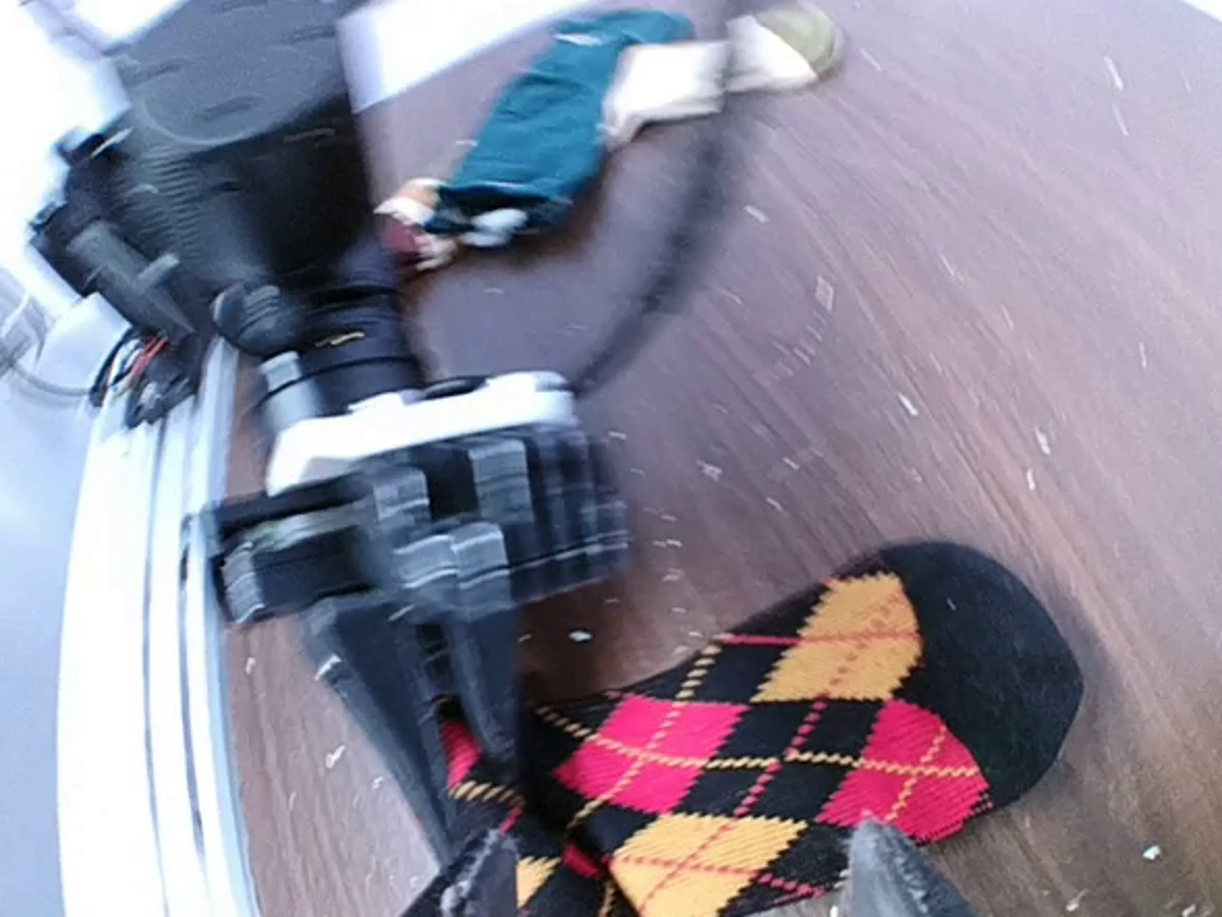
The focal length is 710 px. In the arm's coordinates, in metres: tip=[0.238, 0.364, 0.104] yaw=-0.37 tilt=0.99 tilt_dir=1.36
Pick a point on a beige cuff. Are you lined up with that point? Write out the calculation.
Beige cuff: pixel (660, 84)
Going straight down, the gripper lands at: (758, 872)
Error right in the picture ≈ -0.021 m
Error up in the picture ≈ 0.390 m
Picture right, in the arm's axes = (cos(yaw), sin(yaw)) = (cos(-0.37), sin(-0.37)) = (0.932, -0.362)
Picture up, in the arm's axes = (-sin(yaw), cos(yaw)) = (0.362, 0.932)
Move = error right · picture right + error up · picture up = -0.021 · (0.932, -0.362) + 0.390 · (0.362, 0.932) = (0.122, 0.371) m
Target = tip + move = (0.238, 0.364) + (0.122, 0.371) = (0.360, 0.735) m
Length of the move = √(0.122² + 0.371²) = 0.391 m
Lined up (within 0.02 m)? 0.391 ≥ 0.02, so no
